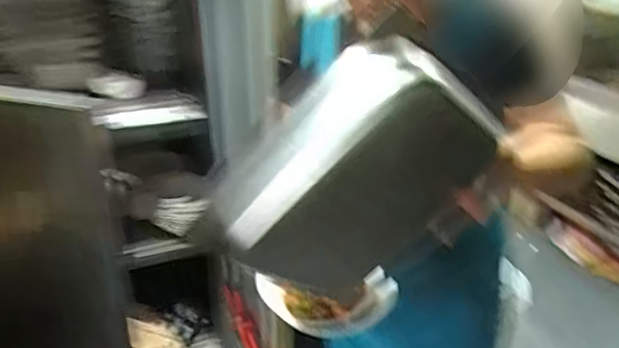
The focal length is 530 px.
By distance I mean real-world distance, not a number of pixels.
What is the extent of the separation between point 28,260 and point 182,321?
2.312 feet

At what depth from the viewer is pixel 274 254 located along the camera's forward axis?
547 millimetres

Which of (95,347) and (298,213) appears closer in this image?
(298,213)

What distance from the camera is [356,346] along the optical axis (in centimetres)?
96.5

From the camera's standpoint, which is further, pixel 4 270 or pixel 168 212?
pixel 168 212

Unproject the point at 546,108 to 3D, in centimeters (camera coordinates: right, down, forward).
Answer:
(31.7, -8.8, 71.1)

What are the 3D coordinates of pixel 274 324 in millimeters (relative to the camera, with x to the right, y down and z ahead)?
(-115, 503, 1769)

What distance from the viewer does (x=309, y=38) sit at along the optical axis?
2.979 ft

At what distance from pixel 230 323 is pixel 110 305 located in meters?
0.843

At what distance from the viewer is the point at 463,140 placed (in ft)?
1.845

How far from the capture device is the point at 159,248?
1439 mm

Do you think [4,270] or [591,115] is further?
[591,115]

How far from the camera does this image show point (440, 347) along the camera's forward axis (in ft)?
3.078

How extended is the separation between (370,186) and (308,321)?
0.716 feet

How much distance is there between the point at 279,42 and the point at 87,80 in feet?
1.524

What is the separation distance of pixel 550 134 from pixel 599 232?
1656 mm

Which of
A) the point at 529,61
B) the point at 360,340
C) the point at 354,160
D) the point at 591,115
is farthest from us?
the point at 591,115

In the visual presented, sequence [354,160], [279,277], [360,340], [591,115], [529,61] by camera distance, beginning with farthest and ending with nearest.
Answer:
1. [591,115]
2. [360,340]
3. [529,61]
4. [279,277]
5. [354,160]

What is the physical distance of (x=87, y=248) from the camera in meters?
0.904

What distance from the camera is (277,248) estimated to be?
0.543 m

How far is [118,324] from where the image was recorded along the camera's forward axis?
3.225ft

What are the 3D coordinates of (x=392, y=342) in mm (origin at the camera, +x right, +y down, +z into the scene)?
(148, 302, 951)

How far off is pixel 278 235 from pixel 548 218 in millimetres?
1984
